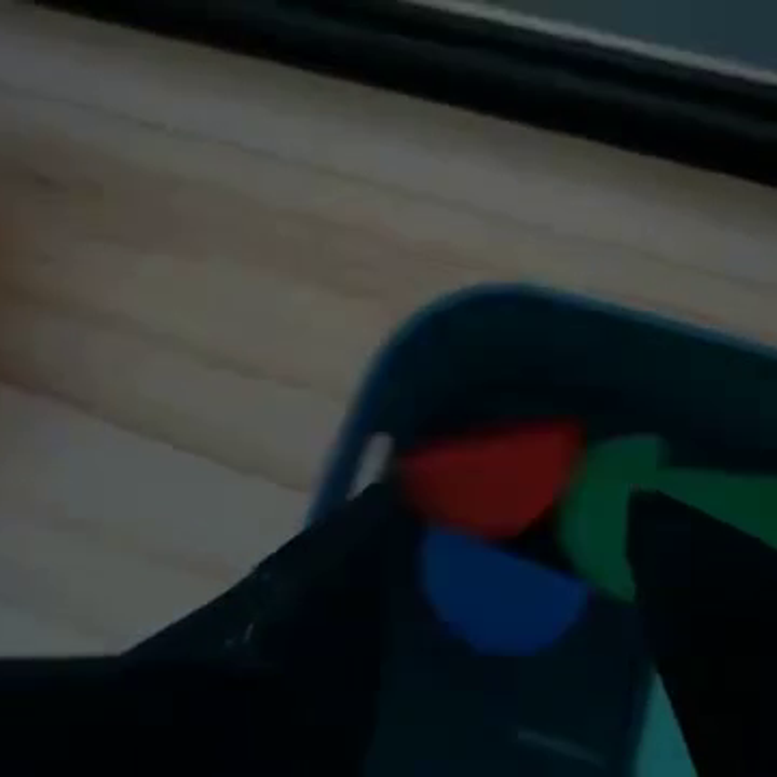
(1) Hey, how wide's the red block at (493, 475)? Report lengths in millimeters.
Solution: around 26 mm
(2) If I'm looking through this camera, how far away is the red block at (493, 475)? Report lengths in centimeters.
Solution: around 16.1 cm
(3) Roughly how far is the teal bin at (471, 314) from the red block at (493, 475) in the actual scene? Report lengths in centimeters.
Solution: around 3.9 cm
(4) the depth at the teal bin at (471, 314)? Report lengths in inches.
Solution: around 5.8 in
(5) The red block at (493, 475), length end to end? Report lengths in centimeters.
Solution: around 3.9 cm
